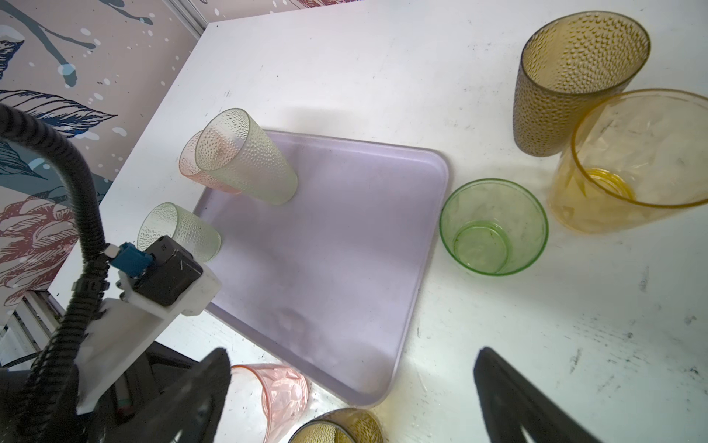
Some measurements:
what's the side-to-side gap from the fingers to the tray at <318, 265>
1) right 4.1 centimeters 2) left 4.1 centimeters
2) left 4.1 centimeters
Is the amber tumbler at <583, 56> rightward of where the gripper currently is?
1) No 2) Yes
2) Yes
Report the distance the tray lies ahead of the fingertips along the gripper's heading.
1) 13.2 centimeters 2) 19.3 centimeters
2) 19.3 centimeters
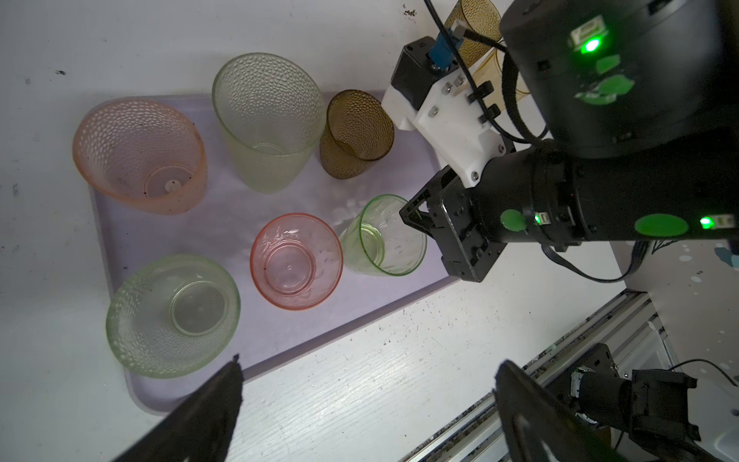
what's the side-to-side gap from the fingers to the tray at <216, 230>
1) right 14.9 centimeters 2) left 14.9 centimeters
2) left 14.9 centimeters
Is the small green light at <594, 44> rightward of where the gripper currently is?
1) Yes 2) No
1) Yes
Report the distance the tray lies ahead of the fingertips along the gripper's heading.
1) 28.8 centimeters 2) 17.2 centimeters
2) 17.2 centimeters
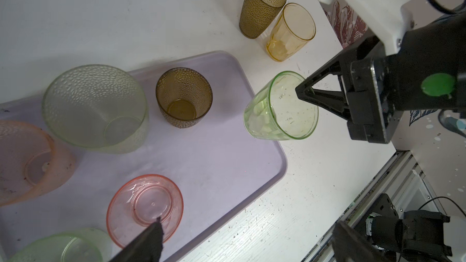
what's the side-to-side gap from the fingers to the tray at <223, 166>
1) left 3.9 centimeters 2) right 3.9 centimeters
1) left 3.9 centimeters
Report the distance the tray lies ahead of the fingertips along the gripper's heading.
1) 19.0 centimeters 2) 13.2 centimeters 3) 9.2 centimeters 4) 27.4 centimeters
1) 19.0 centimeters
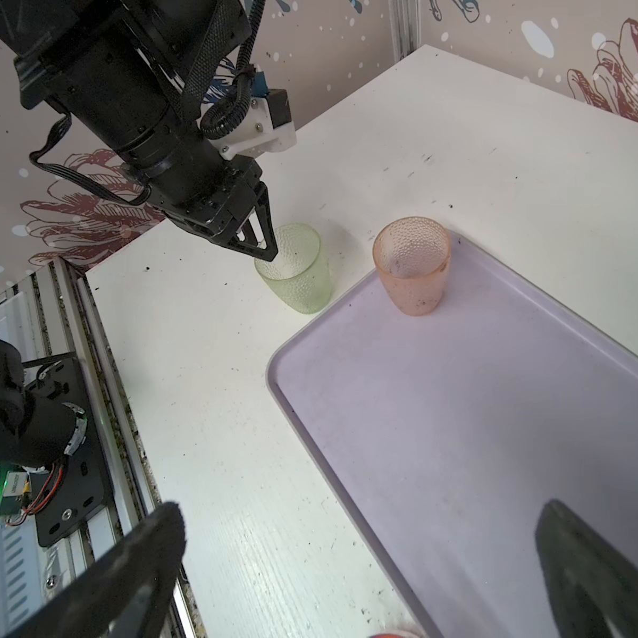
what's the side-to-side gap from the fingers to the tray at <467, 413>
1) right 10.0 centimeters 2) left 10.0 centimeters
1) right 10.0 centimeters
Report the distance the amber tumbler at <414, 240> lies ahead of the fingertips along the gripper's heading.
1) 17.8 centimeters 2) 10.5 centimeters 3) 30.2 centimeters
3) 30.2 centimeters
